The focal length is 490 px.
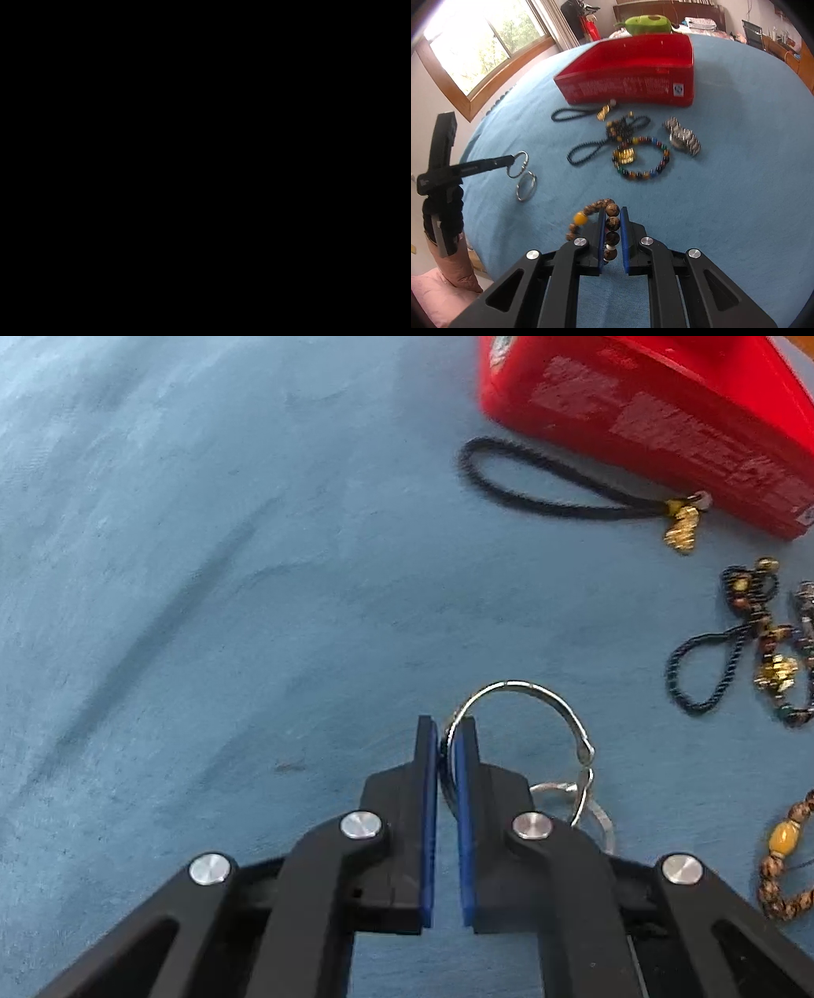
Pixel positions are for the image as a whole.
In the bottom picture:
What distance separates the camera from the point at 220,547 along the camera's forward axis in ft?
0.504

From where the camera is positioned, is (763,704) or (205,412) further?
(763,704)

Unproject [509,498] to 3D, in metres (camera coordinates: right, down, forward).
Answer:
(0.042, -0.069, 0.188)

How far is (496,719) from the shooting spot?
0.160 m

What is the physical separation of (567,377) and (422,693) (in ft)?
0.489

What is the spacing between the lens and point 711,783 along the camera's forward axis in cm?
17.3

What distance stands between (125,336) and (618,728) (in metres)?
0.296

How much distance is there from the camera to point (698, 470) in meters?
0.211

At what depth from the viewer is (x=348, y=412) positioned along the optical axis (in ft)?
0.610

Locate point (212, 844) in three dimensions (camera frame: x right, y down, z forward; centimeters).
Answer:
(-5.7, 5.2, 12.7)

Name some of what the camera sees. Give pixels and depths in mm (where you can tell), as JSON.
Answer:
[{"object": "blue cloth", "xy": [127, 492], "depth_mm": 151}, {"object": "silver bangle", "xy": [525, 701]}]

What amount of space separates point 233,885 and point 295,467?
151 millimetres

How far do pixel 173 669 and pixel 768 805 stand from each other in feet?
0.837

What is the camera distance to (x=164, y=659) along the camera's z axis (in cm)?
13.9

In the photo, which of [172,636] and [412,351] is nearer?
[172,636]

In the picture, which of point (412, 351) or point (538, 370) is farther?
point (412, 351)

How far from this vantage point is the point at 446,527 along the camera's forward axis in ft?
0.585

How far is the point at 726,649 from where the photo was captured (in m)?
0.198
